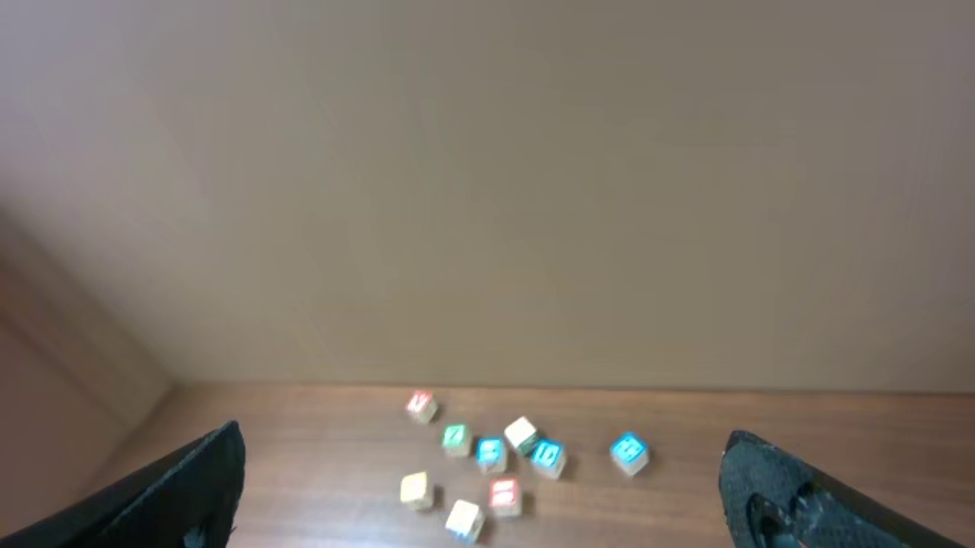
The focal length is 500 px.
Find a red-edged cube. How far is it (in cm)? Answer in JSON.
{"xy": [506, 487], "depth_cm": 57.6}
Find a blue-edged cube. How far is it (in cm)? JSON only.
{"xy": [631, 451], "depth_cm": 56.7}
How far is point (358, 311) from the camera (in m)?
0.693
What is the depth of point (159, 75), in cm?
50.2
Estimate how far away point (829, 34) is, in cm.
34.2
